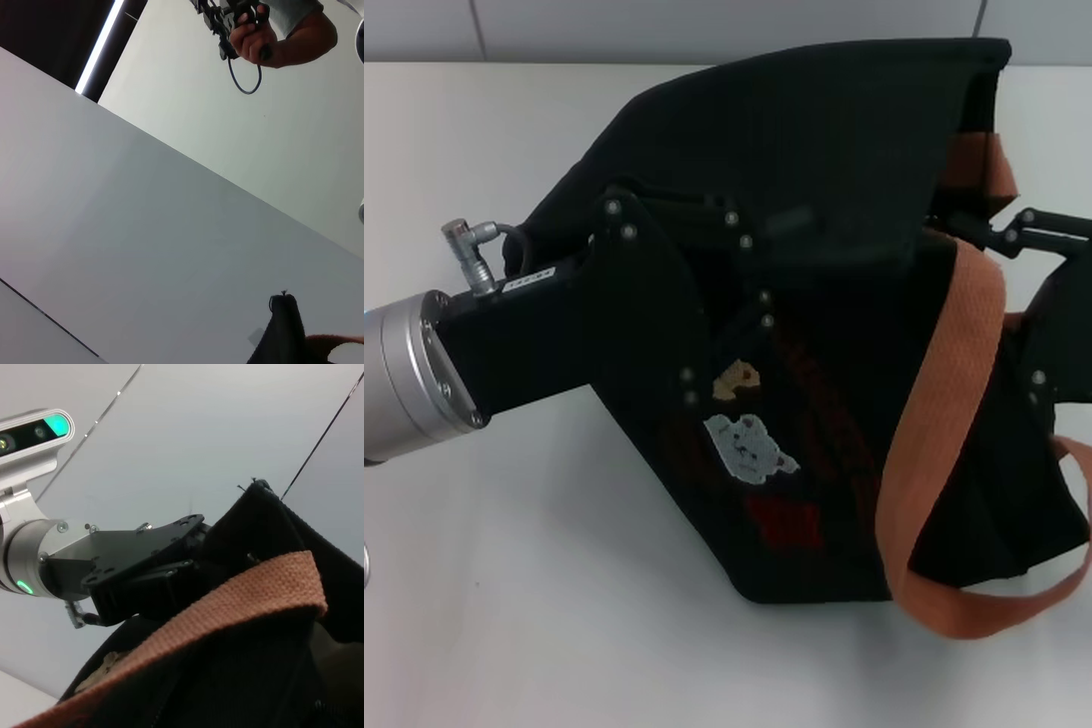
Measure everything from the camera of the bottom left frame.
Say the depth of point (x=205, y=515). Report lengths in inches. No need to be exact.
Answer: It's about 36 inches away.
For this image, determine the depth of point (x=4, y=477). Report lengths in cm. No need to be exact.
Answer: The camera is 30 centimeters from point (x=4, y=477).
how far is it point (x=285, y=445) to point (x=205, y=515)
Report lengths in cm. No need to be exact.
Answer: That's roughly 24 centimeters.
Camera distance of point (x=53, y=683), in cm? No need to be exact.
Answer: About 85 centimeters.
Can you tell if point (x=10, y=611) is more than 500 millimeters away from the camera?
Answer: Yes.
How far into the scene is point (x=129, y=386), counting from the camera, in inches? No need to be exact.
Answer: Somewhere near 32 inches.
